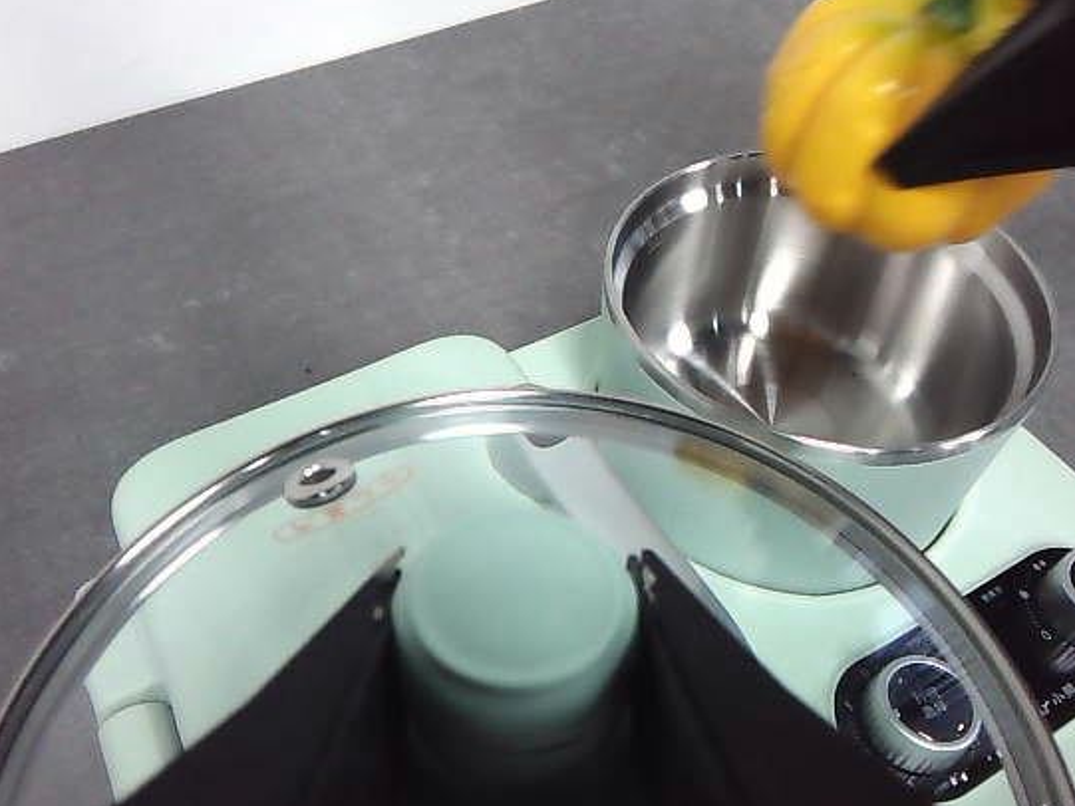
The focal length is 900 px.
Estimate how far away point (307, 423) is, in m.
0.355
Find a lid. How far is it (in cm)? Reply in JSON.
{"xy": [444, 598], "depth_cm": 10.6}
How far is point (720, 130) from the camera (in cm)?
63.3
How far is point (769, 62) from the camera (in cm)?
69.1
